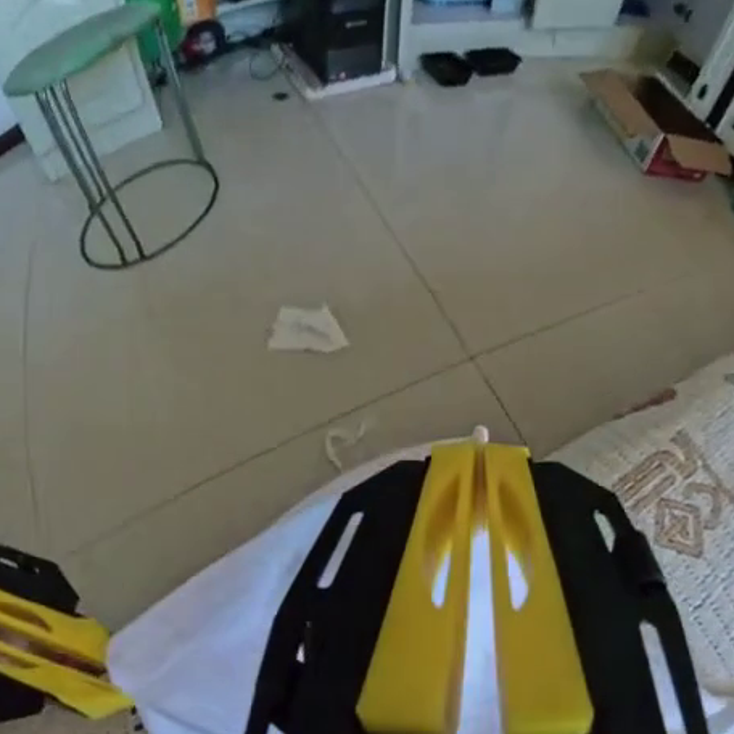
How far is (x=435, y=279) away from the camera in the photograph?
87.7 cm

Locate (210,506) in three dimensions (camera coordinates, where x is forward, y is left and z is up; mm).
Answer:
(688, 256, -206)

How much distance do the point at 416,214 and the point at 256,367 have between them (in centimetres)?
46.4

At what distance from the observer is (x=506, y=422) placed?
2.366ft

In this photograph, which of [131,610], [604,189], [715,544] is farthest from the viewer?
[604,189]

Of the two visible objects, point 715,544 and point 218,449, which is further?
point 218,449

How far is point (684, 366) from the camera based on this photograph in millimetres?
751

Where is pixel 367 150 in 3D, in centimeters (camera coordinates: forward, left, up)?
(109.4, 1.9, 53.5)

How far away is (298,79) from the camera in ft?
4.178

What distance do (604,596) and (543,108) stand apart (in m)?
1.472

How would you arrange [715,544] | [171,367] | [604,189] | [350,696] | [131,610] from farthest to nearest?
1. [604,189]
2. [171,367]
3. [131,610]
4. [715,544]
5. [350,696]

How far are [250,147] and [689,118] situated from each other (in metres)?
1.143

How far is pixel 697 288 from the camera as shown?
84.6 centimetres

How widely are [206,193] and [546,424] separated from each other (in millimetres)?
925

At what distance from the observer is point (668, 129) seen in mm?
918

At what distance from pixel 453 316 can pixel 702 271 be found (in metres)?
0.633

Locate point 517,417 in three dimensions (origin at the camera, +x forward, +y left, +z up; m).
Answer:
(0.724, -0.249, -0.080)

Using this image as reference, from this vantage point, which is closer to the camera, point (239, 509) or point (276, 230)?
point (239, 509)

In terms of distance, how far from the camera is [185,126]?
1.228 meters

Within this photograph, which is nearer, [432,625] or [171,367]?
[432,625]

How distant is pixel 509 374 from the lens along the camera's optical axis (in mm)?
766

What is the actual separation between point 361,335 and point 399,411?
163 mm

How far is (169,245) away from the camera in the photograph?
985 millimetres
